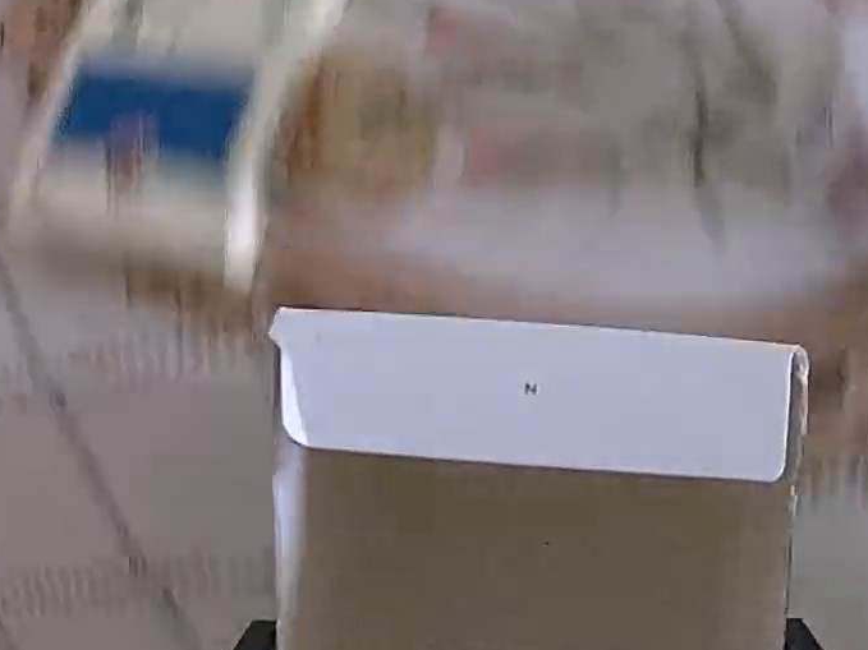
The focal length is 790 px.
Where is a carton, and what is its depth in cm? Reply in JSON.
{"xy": [534, 533], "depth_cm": 9.5}
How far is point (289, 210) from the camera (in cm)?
19.7
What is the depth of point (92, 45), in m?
0.191
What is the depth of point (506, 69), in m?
0.199
